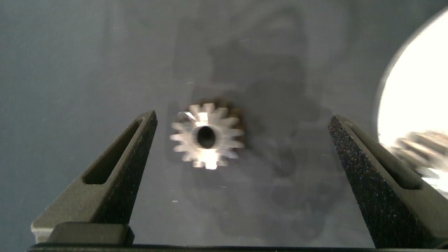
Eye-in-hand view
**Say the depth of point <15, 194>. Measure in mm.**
200 mm, roughly.

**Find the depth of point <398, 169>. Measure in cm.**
Looks like 8.5 cm.

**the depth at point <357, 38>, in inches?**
Estimated at 5.4 in.

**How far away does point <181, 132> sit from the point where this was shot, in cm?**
It's roughly 14.6 cm from the lens.

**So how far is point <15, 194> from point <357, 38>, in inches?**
Best guess: 11.7 in.

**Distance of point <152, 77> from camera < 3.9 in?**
no

